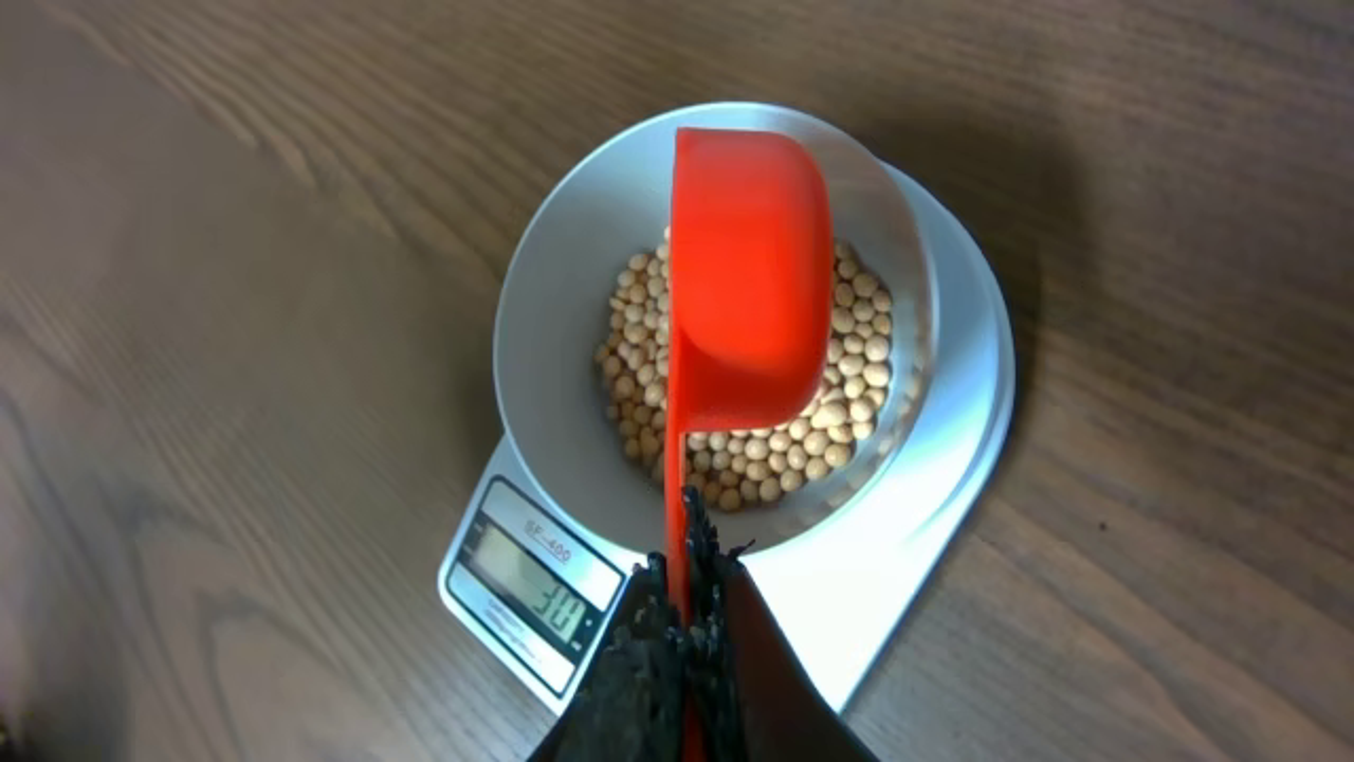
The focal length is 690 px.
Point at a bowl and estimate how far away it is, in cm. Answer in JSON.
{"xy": [599, 221], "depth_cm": 20.8}
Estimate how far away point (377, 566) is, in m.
0.309
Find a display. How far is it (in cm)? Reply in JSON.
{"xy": [504, 561], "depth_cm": 26.2}
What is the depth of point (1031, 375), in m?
0.217
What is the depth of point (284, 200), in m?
0.373
